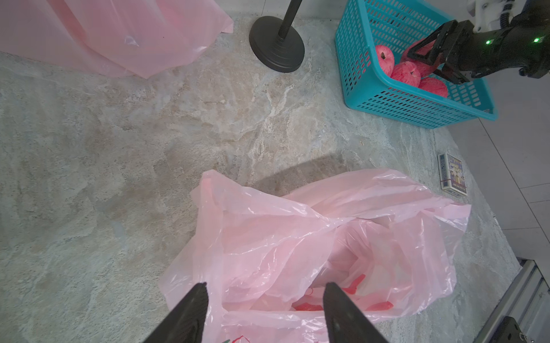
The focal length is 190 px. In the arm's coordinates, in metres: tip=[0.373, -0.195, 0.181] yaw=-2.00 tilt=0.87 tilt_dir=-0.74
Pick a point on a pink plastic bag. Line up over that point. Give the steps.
Pink plastic bag: pixel (363, 230)
Spot straight below the gripper: (223, 265)
Gap right in the image ~ 0.201 m
Gap up in the image ~ 0.043 m
Image right, in the arm's axes = (cos(yaw), sin(yaw)) = (cos(-2.00), sin(-2.00)) = (-0.416, -0.909)
Image up, in the arm's axes = (-sin(yaw), cos(yaw)) = (0.909, -0.416)
Move = gap right * image right + gap up * image up = 0.201 * (-0.416, -0.909) + 0.043 * (0.909, -0.416) = (-0.045, -0.201) m
Goal = tip + move = (0.373, -0.195) + (-0.045, -0.201) = (0.328, -0.396) m
Length of the move = sqrt((-0.045)**2 + (-0.201)**2) = 0.206 m
Lined up already (within 0.02 m)? 0.206 >= 0.02, so no
